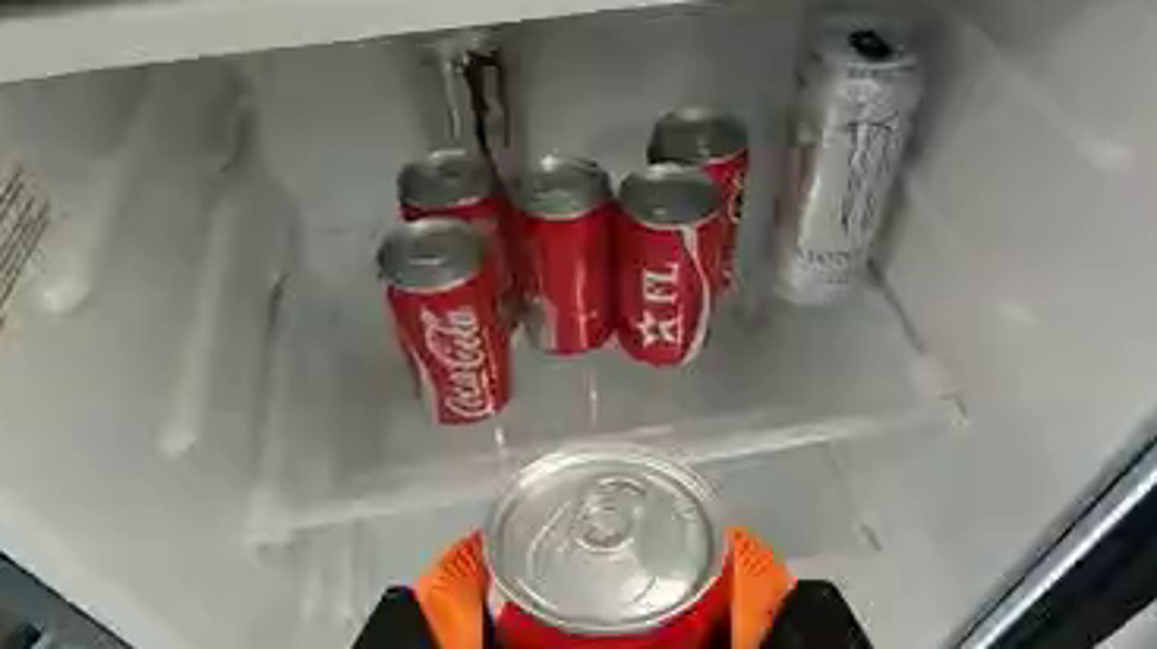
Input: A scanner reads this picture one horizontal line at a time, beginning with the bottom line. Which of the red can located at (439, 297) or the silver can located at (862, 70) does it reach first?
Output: The red can.
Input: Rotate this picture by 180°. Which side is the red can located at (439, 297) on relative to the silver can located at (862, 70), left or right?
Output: Right.
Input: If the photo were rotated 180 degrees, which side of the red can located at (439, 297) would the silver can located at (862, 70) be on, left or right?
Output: Left.
